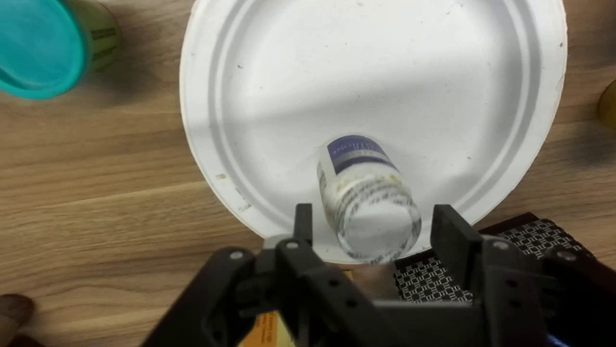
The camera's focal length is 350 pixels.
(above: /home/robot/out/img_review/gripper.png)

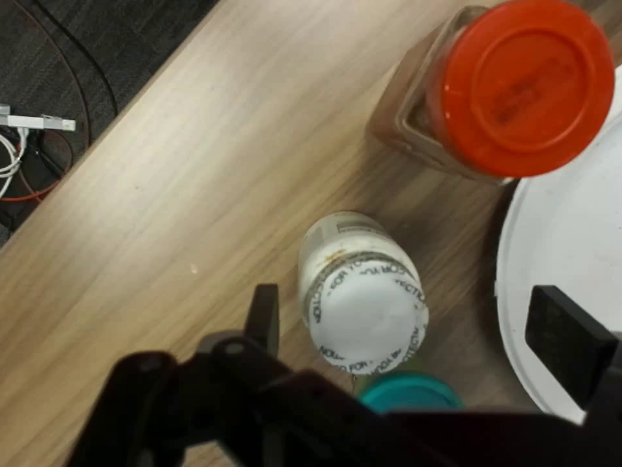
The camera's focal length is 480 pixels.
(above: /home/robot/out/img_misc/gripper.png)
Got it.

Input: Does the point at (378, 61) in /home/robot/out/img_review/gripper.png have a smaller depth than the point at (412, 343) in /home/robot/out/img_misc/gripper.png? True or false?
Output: False.
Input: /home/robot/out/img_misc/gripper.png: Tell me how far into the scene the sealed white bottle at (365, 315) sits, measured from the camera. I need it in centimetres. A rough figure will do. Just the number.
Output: 15
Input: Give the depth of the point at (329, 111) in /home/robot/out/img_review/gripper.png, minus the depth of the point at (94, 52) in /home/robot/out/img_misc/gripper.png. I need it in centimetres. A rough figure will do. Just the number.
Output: -101
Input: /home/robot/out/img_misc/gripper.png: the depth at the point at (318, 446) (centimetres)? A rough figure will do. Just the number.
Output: 8
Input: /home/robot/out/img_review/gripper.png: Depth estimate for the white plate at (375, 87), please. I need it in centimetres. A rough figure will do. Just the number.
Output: 22
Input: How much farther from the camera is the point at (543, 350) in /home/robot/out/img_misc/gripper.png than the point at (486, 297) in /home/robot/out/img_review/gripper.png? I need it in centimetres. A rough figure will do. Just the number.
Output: 6
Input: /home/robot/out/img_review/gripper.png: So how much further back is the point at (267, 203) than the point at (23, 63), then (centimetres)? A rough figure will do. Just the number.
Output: 8
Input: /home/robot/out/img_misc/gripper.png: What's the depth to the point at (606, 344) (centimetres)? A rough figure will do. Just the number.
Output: 12
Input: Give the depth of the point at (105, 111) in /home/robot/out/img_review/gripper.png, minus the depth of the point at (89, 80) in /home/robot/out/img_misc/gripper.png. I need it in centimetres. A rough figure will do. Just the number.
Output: -103
